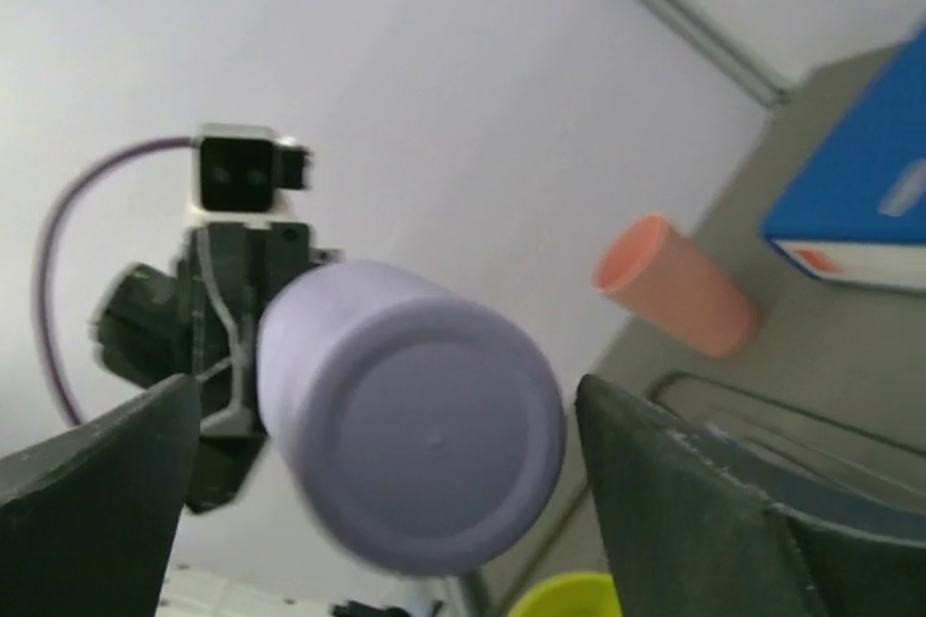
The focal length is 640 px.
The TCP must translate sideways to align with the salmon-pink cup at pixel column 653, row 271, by 0.211m right.
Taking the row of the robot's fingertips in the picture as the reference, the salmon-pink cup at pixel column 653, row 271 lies above it.
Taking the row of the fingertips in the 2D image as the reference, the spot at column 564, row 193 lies above it.
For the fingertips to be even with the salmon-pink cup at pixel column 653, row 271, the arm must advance 0.278m.
